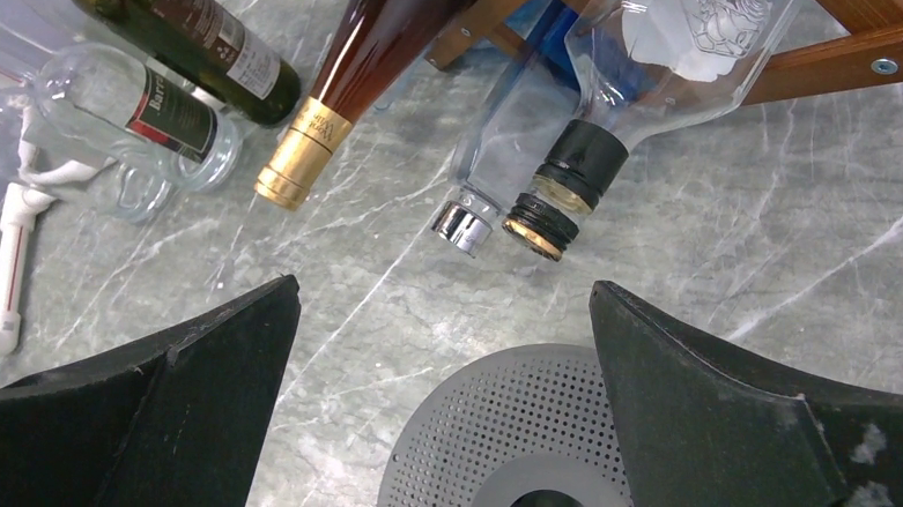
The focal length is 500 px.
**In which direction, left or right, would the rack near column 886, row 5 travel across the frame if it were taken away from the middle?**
right

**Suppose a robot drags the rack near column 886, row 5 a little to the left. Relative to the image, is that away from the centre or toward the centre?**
toward the centre

